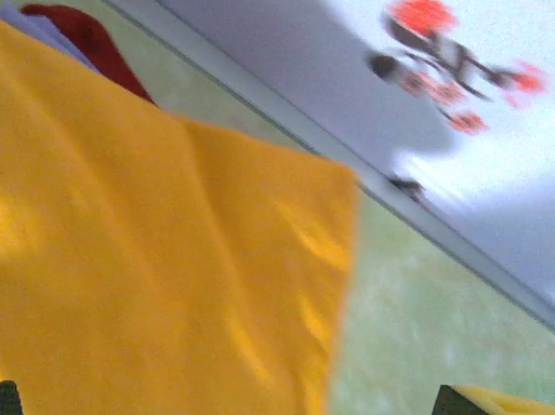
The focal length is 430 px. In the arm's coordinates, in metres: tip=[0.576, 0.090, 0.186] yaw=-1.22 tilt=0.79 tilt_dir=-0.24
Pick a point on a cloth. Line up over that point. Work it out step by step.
Cloth: pixel (117, 256)
Where the gripper would land: (120, 341)
Offset right in the image ≈ -0.002 m
Offset up in the image ≈ 0.035 m
Image right, in the arm's axes = (cos(yaw), sin(yaw)) = (cos(-1.22), sin(-1.22)) = (0.344, -0.939)
Image up, in the arm's axes = (-sin(yaw), cos(yaw)) = (0.939, 0.344)
Move = offset right × image right + offset up × image up = -0.002 × (0.344, -0.939) + 0.035 × (0.939, 0.344) = (0.032, 0.014) m
New position = tip + move = (0.576, 0.090) + (0.032, 0.014) = (0.608, 0.104) m
Length of the move = √(0.032² + 0.014²) = 0.035 m
Lined up already (within 0.02 m)? 0.035 ≥ 0.02, so no
